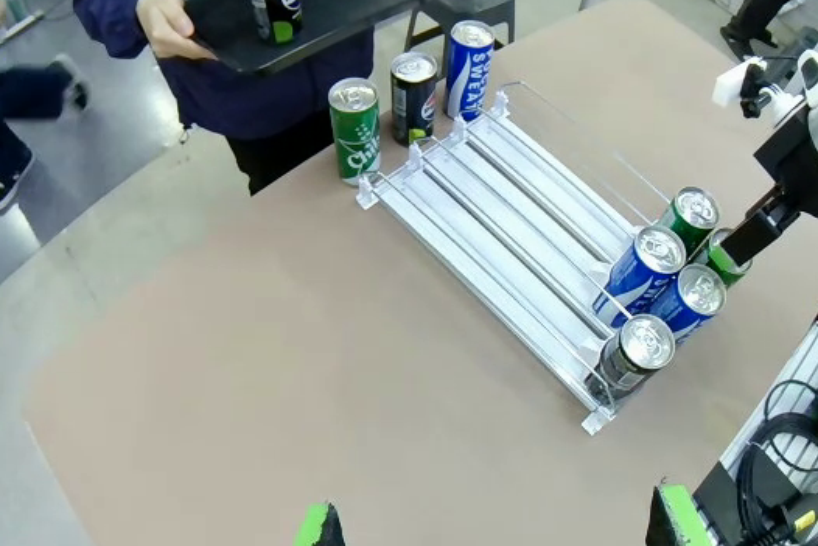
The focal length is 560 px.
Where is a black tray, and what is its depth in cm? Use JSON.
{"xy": [346, 5], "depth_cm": 58.2}
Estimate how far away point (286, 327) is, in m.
0.586
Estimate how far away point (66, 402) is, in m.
0.532
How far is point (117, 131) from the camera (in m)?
1.725
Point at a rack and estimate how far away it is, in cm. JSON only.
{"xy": [521, 223], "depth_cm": 65.1}
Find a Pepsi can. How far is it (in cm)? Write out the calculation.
Location: (649, 265)
Edge pixels: (619, 261), (658, 292)
Size in the image = √((658 − 619)² + (292 − 261)²) = 50 px
Real size ≈ 4.8 cm
Distance from the camera = focal length × real size ÷ size in the image = 560 × 4.8 ÷ 50 = 53.8 cm
